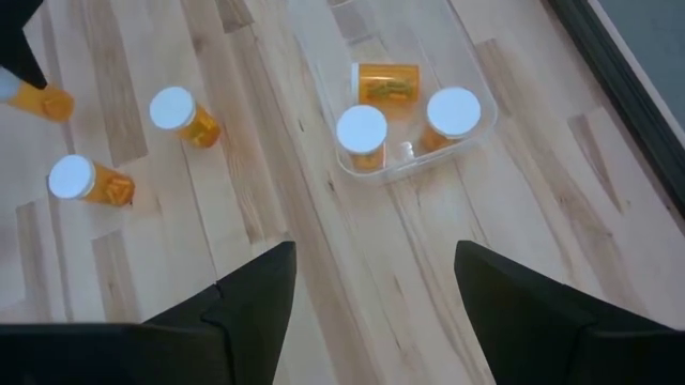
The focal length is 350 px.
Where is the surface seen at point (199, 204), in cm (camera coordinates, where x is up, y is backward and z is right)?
(-1.1, -38.6, -16.1)

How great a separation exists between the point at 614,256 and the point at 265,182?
1.155 ft

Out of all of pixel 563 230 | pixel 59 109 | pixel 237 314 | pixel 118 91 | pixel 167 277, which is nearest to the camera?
pixel 237 314

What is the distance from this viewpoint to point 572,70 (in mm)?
365

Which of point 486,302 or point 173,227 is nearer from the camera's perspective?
point 486,302

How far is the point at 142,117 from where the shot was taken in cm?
41.9

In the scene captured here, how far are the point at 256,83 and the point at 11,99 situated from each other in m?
0.248

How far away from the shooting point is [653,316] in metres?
0.309

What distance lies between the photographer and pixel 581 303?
6.5cm

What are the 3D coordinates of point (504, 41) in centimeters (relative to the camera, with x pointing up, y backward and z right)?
(17.0, -38.1, 17.7)

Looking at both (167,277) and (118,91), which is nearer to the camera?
(167,277)

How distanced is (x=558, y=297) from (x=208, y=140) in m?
0.385

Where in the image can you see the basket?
(471,135)

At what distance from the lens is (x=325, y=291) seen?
34.9 centimetres

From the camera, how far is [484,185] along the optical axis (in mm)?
352

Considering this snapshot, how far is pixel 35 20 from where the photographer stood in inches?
18.53

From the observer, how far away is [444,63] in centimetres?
38.4

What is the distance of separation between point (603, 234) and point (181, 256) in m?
0.427
